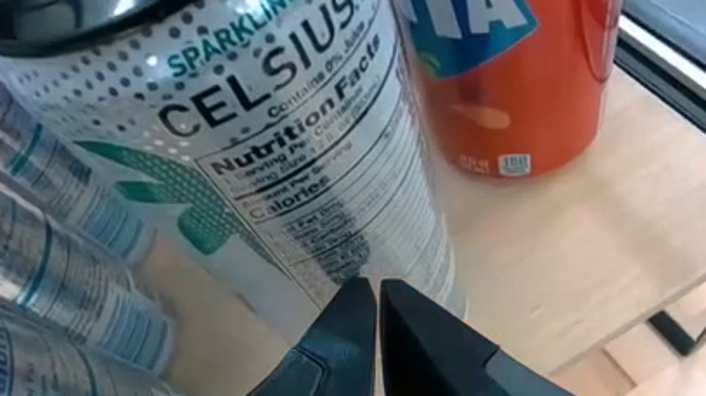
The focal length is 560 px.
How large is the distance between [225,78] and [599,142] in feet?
0.580

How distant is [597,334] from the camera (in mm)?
180

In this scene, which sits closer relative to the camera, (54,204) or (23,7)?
(23,7)

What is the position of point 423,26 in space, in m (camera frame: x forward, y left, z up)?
(0.158, -0.019, 0.048)

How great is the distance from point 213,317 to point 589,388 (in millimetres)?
211

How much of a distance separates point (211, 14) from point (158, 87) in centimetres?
1.2

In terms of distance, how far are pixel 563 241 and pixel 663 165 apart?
46 millimetres

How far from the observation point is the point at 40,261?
15.0cm

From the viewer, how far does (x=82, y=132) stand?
0.259ft

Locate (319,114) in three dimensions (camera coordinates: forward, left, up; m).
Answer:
(0.086, 0.005, 0.013)

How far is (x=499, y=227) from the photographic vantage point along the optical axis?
8.15 inches

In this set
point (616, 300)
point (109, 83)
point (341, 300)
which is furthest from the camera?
point (616, 300)

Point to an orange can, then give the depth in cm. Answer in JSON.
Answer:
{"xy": [511, 26], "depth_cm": 14.7}

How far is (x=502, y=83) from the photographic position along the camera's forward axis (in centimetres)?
16.6

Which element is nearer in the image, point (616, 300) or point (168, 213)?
point (168, 213)

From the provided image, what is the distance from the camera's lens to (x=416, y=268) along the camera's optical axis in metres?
0.136

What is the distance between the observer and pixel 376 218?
11.2 cm

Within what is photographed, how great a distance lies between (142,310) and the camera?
0.193m
